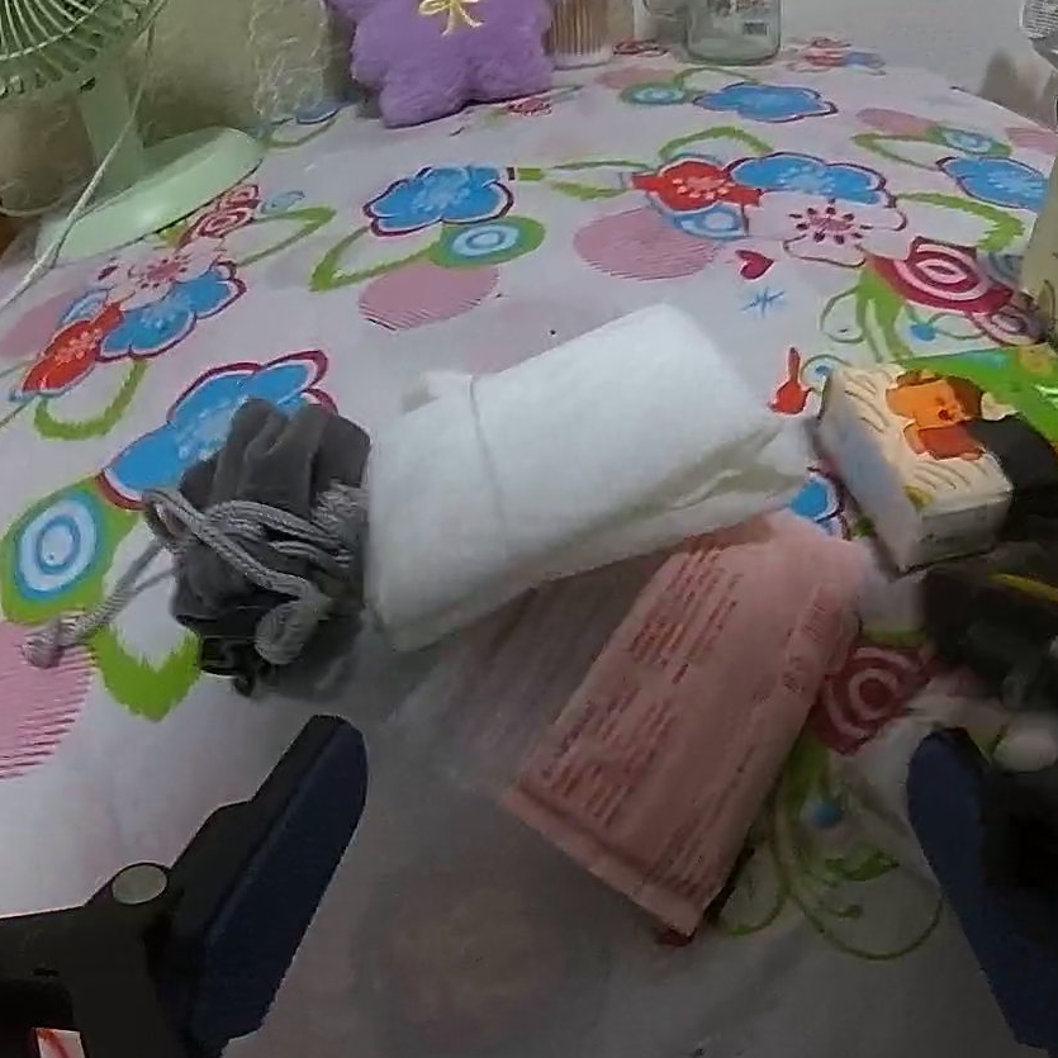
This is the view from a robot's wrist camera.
If someone viewed this photo upside down, would the purple plush toy look lower than the pink packet at (654,771) to them?
yes
Would a stick that only spans the distance from the camera to the pink packet at (654,771) be long enough to touch the purple plush toy from the camera?
no
Does nudging the purple plush toy toward the left edge of the picture mean closing in on the pink packet at (654,771) sideways?
no
Cutting a taut straight cable from the camera to each object, which object, the purple plush toy or the pink packet at (654,771), gets the longer cable?
the purple plush toy
Suppose the image is rotated 180 degrees. Which of the pink packet at (654,771) or the purple plush toy would end up nearer the top edge?
the pink packet
